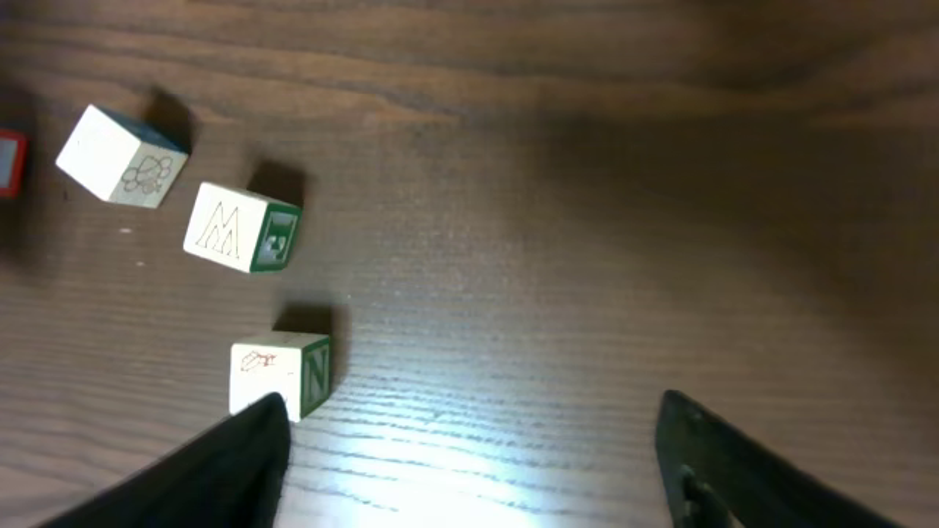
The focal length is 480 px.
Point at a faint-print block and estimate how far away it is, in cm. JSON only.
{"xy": [125, 154], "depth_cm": 19.5}
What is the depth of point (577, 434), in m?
0.201
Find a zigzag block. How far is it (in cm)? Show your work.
Location: (241, 232)
Endpoints: (231, 267), (253, 192)
Span in pixels = sqrt((253 - 231)^2 + (267 - 192)^2) = 78 px
Actual span: about 3.1 cm
Depth = focal length * actual span / span in pixels = 480 * 3.1 / 78 = 19.1 cm
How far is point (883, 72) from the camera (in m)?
0.184
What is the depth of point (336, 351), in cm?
21.4
